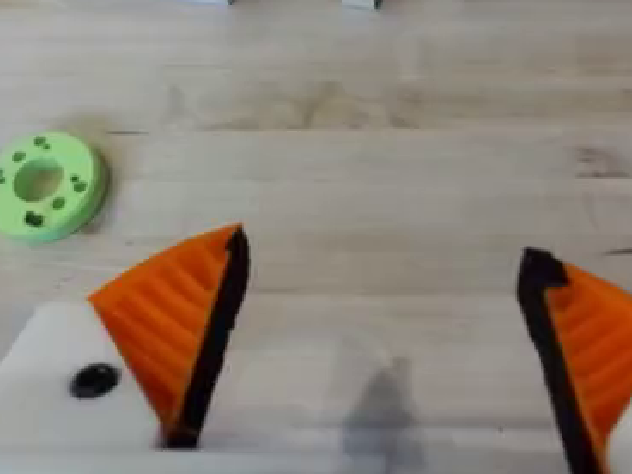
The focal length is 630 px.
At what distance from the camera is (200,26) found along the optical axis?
21.68 inches

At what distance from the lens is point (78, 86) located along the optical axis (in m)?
0.543

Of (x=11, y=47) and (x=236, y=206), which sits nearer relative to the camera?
(x=236, y=206)

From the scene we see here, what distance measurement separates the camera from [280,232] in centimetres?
46.3

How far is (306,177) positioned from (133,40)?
0.692 ft

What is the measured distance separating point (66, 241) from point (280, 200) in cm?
16.3

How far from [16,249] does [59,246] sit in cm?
3.3

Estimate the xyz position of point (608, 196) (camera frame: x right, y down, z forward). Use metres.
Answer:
(0.210, -0.029, 0.433)

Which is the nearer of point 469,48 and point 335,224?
point 335,224

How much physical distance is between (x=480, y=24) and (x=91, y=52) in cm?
33.2

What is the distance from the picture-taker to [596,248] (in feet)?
1.380

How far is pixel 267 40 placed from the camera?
53.4 centimetres

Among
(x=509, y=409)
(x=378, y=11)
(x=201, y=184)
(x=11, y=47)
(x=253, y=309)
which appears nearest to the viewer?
(x=509, y=409)

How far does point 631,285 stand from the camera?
16.03 inches

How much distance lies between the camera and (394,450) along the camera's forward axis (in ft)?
1.302

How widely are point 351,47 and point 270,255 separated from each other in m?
0.191

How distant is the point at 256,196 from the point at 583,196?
0.786 feet

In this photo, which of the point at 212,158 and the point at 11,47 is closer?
the point at 212,158

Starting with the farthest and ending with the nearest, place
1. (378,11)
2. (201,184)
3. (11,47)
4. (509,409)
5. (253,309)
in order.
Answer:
1. (11,47)
2. (378,11)
3. (201,184)
4. (253,309)
5. (509,409)

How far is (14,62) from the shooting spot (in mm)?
565

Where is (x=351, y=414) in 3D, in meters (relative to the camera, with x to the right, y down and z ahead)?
(0.023, 0.114, 0.408)

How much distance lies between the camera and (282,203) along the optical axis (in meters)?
0.472

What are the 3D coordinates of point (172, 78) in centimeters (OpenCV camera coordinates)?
(-11.8, -13.3, 53.3)
